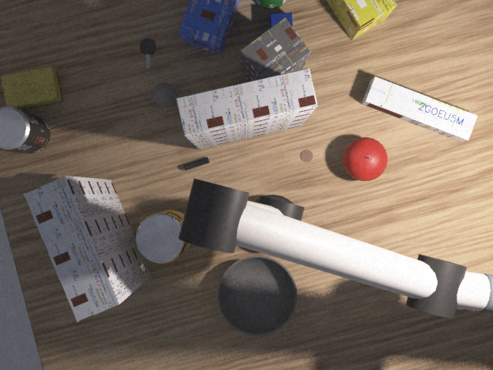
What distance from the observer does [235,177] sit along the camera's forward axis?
3.866ft

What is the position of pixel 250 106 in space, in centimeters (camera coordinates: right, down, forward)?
(0.5, -10.1, 89.0)

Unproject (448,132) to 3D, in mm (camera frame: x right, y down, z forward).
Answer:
(334, -86, 1139)

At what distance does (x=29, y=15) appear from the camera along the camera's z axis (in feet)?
3.87

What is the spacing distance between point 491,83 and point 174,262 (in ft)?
2.04

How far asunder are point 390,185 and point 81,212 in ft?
1.79

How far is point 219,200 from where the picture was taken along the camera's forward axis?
2.665ft

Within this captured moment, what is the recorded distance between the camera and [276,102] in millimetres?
891

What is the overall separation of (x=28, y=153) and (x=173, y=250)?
1.068 feet

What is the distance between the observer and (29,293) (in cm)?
117.6

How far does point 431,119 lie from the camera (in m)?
1.14

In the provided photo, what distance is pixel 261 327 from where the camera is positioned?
45.48 inches

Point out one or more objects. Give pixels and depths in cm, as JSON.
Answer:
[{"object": "box", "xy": [88, 242], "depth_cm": 88.1}]

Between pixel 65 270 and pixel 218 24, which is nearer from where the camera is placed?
pixel 65 270

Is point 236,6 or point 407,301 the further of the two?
point 236,6

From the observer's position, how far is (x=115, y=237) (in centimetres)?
102.2

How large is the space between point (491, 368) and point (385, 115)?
468 millimetres
